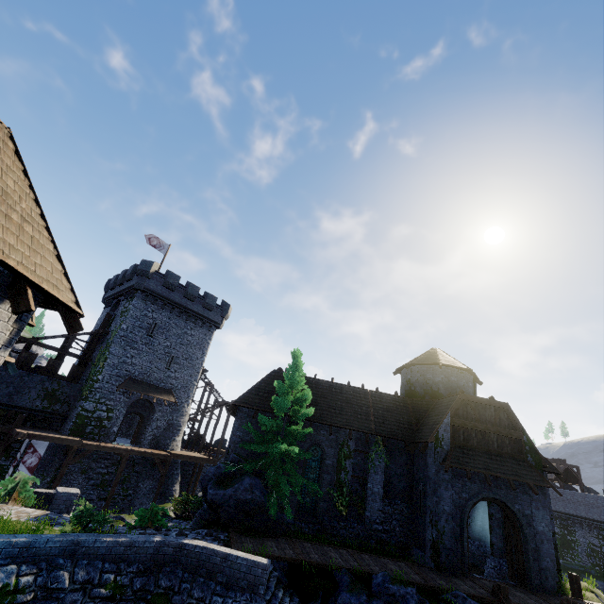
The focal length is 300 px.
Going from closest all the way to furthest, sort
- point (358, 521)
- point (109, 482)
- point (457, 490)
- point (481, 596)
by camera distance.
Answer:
point (481, 596) → point (457, 490) → point (358, 521) → point (109, 482)

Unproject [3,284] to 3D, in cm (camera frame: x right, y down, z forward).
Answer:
(-549, -32, 555)

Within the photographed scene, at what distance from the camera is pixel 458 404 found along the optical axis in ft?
61.0

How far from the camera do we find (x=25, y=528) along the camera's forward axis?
32.4ft

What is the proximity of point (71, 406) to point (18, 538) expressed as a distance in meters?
23.5

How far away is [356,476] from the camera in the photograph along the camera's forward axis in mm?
19062

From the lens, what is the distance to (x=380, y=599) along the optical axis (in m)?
11.2

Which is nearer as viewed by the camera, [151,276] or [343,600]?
[343,600]

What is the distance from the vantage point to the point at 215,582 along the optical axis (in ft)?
31.4

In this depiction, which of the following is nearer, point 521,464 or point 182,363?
point 521,464

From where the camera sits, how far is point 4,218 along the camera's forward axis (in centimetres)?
557

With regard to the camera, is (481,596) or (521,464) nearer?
(481,596)

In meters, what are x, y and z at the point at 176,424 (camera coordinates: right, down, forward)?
(-13.03, 12.74, 31.47)

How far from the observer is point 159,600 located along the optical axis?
899cm

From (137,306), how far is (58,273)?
26197mm

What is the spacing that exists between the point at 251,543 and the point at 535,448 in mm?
16787

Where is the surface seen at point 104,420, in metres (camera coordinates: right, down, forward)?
(-17.62, 10.55, 26.91)

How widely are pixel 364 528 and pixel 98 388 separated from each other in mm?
24360

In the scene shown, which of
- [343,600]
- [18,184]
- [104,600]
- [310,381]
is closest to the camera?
[18,184]

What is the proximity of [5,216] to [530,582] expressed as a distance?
24.8 meters

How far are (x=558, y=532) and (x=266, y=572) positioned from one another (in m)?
49.3

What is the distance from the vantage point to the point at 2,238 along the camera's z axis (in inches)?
210

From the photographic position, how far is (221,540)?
12.9 meters
